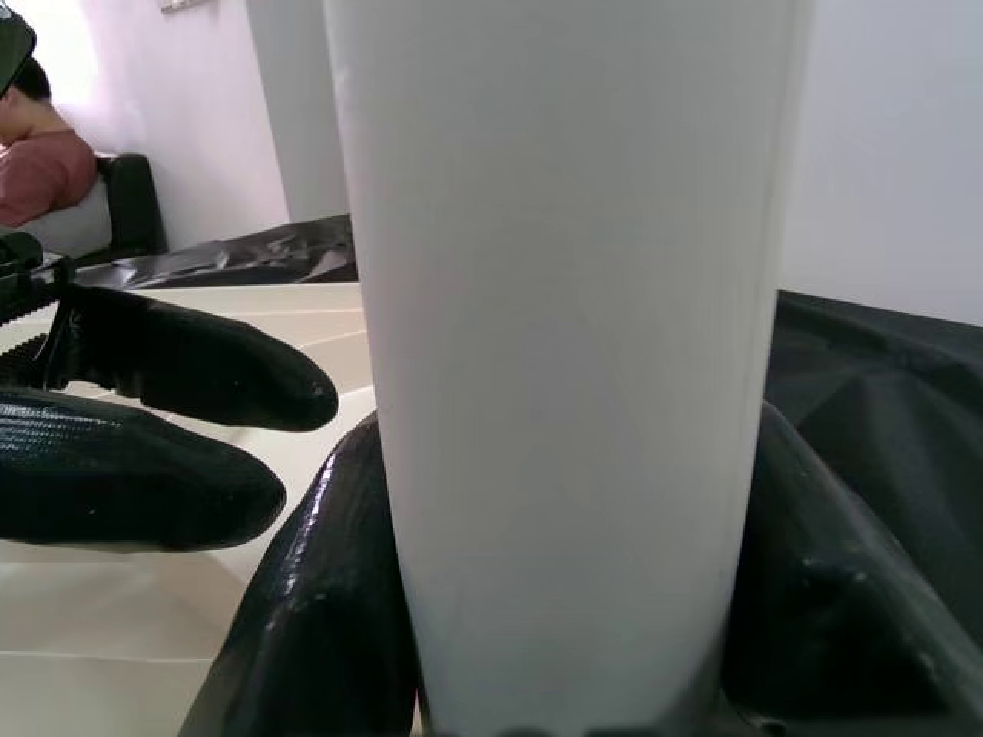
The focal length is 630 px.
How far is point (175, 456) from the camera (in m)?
0.107
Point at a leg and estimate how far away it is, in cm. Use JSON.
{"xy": [567, 352], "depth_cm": 5.2}
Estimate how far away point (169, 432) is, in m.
0.111
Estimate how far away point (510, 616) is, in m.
0.057
